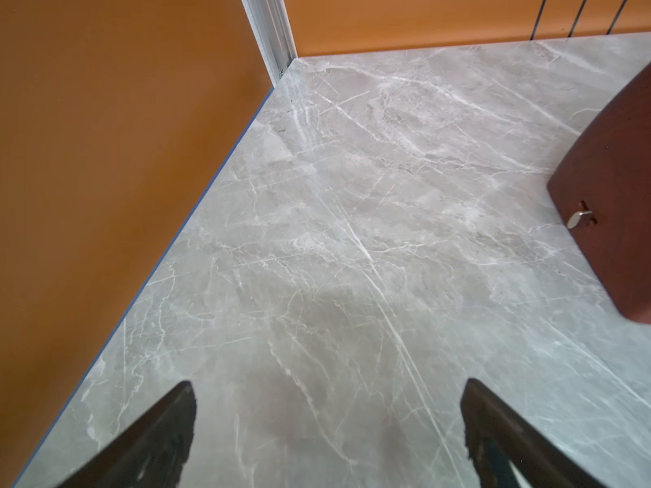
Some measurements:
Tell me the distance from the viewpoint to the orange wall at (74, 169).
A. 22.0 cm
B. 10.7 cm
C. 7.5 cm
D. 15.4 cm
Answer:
A
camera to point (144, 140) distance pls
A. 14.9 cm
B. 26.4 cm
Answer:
B
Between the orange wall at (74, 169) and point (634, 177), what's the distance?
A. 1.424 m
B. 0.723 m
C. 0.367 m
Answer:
C
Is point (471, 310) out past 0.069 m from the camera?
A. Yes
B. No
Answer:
A
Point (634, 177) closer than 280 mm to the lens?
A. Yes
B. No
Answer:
A
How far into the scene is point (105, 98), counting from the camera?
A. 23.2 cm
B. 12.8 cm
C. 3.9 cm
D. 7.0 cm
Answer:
A
